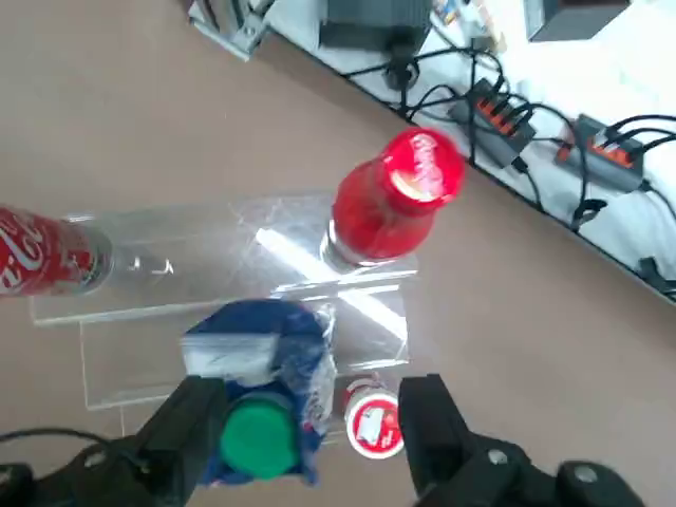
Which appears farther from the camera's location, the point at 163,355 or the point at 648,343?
the point at 648,343

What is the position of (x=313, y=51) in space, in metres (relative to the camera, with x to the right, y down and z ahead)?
(-0.033, -0.243, 0.477)

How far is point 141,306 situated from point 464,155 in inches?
14.99

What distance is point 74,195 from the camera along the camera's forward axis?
0.446 metres

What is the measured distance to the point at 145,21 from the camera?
461mm

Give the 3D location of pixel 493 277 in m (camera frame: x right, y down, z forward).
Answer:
(0.179, 0.023, 0.478)

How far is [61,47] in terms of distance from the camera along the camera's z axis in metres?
0.453

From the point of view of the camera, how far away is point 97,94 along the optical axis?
45.3 centimetres

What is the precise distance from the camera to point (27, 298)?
0.436 meters

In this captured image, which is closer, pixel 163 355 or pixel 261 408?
pixel 261 408

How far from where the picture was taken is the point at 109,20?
45.8 cm

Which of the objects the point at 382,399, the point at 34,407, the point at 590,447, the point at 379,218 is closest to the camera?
the point at 379,218

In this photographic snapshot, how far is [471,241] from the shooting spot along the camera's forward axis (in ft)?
1.568

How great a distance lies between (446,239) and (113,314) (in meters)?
0.345

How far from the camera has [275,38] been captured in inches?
18.62

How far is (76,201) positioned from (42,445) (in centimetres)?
26.2

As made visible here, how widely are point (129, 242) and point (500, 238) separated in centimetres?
38.9

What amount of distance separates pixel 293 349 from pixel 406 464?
346 millimetres

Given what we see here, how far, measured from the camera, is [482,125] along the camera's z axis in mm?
467

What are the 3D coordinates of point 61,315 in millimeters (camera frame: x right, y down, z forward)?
(-205, 42, 298)

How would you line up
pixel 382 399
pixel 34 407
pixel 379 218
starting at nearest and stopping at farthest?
pixel 379 218 < pixel 382 399 < pixel 34 407

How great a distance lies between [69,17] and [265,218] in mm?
374

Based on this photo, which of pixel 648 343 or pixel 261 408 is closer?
pixel 261 408
